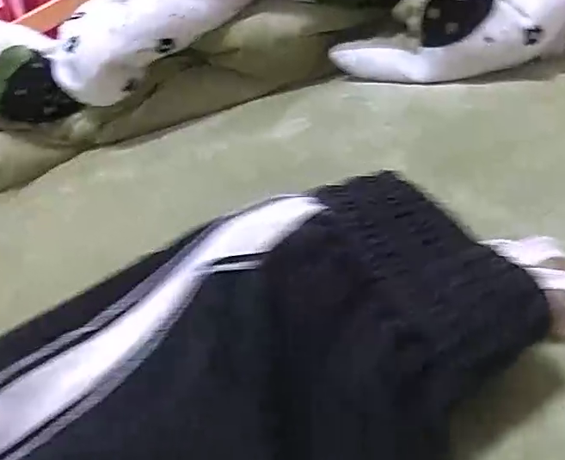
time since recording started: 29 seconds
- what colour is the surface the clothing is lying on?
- it's a pale green.
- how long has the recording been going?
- it's been going for 29 seconds.
- Where along the depth axis is the ribbed waistband near (431, 280), counting from the camera in centimeters?
- 20.2 cm
- Say the depth of the point at (552, 308). (in centimeters)
- 18.9 cm
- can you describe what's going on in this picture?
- a black garment with a wide white stripe and a gathered, ribbed edge is lying on a pale green fabric surface. behind it are some soft white things with dark spots and a bunched-up bit of green fabric. the picture is a little blurry.
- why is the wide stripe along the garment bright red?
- it's not red, it's white
- Can you tell how far the point at (73, 351) is from the camera in centimeters?
- 26.5 cm
- I need to know which is nearer the camera, the point at (150, 289) or the point at (119, 438).
- the point at (119, 438)
